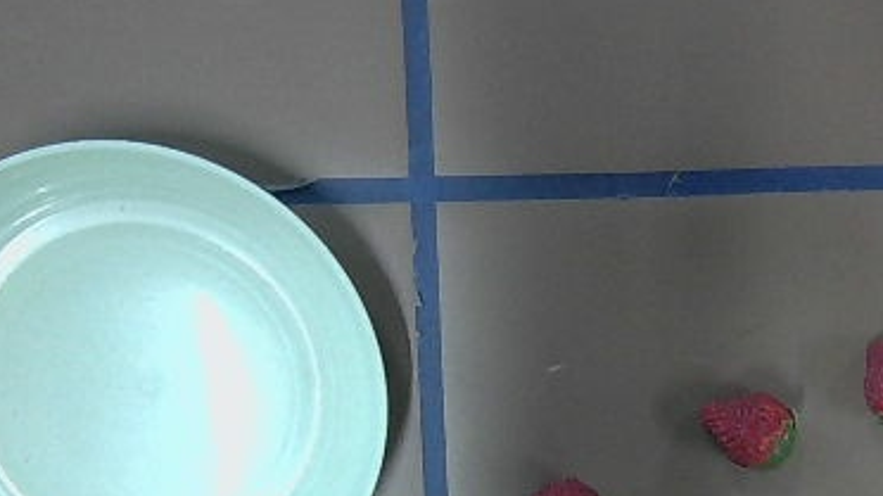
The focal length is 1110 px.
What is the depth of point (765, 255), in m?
0.449
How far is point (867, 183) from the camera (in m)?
0.444
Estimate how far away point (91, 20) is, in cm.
41.5
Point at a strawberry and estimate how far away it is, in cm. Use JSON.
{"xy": [753, 428], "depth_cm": 43.7}
